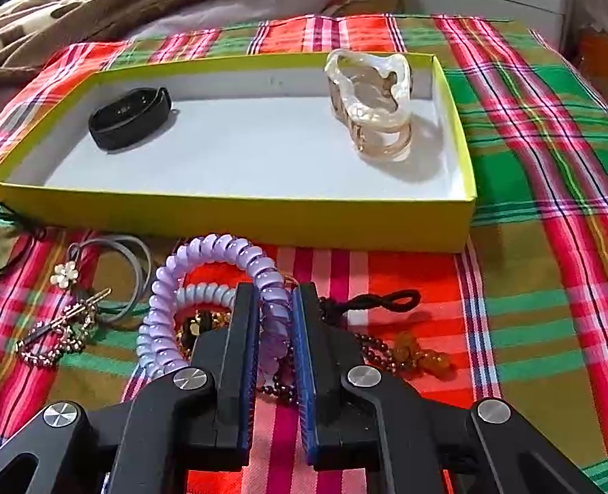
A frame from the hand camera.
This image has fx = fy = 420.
Which of the two, the spot at [52, 202] or the spot at [397, 317], is further from the camera?
=> spot at [52, 202]
Can you tell how far the spot at [437, 74] is from the camera? Give it in inches. A rough figure will do.
=> 10
i need the depth for the yellow-green box at [234, 204]
Give it in inches. A rough figure will do.
=> 7
The spot at [397, 317] is how far from the yellow-green box at [234, 204]? Give it in inches. A rough figure will do.
=> 3
how far away is the plaid cloth at [581, 211] from the camera in this shot
Give it in inches. A rough figure will do.
=> 8
Is it more than 14 inches from the camera to the spot at [577, 309]?
=> no
